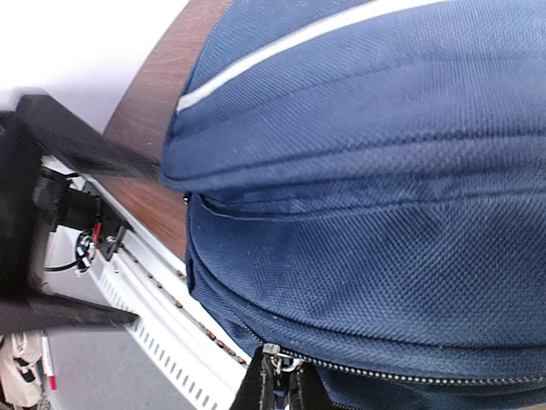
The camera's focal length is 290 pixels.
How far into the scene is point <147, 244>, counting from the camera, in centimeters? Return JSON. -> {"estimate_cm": 34.4}
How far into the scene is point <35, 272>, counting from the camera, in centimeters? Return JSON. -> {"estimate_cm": 12.3}
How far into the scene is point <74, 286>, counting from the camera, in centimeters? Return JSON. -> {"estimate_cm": 41.1}
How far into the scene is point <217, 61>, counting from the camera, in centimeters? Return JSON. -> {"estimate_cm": 13.3}
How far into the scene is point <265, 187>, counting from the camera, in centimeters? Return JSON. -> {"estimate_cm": 9.2}
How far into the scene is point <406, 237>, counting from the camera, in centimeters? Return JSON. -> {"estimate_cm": 6.3}
